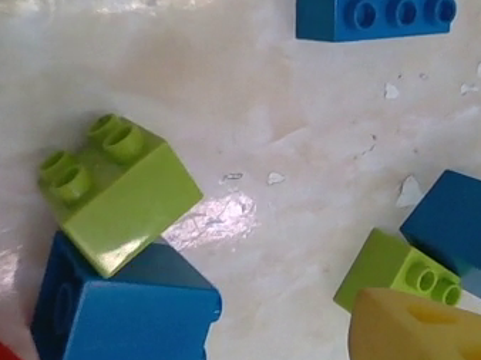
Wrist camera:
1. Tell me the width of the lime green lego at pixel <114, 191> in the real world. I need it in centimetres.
Around 3.2 cm across.
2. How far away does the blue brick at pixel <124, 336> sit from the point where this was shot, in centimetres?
Somewhere near 13.9 cm.
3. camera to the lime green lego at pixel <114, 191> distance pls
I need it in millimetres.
Roughly 132 mm from the viewpoint.
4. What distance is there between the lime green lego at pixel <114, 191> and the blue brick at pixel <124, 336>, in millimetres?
approx 38 mm
